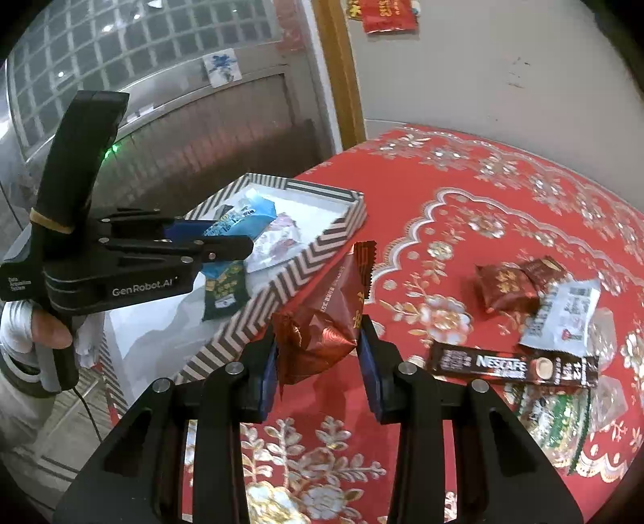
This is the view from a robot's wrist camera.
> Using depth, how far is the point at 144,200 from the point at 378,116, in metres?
About 0.673 m.
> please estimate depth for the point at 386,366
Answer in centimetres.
It's 8.0 cm away.
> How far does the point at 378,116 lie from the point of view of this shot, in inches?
Roughly 25.5 in.
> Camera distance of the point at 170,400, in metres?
I'd estimate 0.059 m.
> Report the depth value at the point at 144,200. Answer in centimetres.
Looks like 40.2 cm.
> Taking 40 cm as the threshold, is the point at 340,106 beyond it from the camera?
yes
